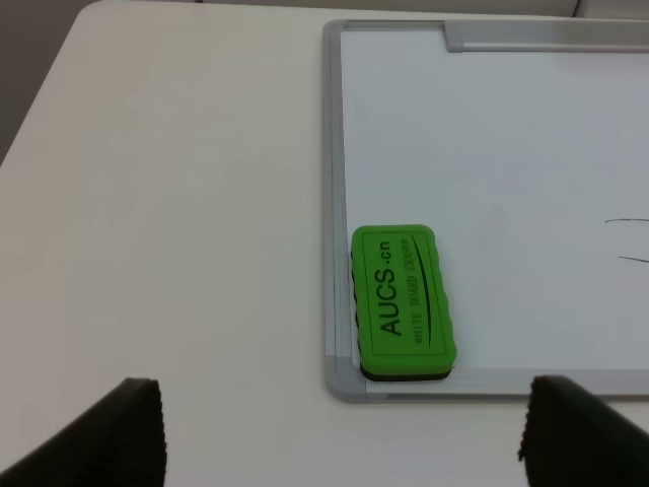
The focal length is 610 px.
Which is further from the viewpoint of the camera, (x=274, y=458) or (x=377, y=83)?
(x=377, y=83)

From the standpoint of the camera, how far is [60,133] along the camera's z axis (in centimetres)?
51.4

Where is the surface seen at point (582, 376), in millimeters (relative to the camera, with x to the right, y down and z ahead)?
(162, 84, 400)

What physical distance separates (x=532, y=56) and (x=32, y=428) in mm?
523

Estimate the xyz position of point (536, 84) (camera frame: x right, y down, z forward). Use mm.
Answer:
(190, -149, 570)

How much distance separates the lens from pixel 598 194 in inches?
19.44

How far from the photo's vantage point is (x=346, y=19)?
0.616 meters

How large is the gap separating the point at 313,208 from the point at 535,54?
289 millimetres

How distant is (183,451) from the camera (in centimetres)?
36.5

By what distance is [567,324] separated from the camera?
0.423 m

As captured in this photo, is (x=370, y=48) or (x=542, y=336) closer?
(x=542, y=336)

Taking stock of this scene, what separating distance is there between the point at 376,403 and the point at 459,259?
12.9 cm

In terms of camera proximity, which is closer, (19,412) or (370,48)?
(19,412)

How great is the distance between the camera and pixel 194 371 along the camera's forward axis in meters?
0.394

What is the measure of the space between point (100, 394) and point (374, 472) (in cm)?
17.4

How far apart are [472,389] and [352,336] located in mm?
83

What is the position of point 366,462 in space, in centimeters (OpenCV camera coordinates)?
(2.1, 12.7, 36.4)

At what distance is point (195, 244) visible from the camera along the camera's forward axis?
45.2 cm

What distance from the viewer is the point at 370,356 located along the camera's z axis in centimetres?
37.2

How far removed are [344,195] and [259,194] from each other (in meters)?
0.067

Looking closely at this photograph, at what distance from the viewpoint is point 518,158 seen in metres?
0.513
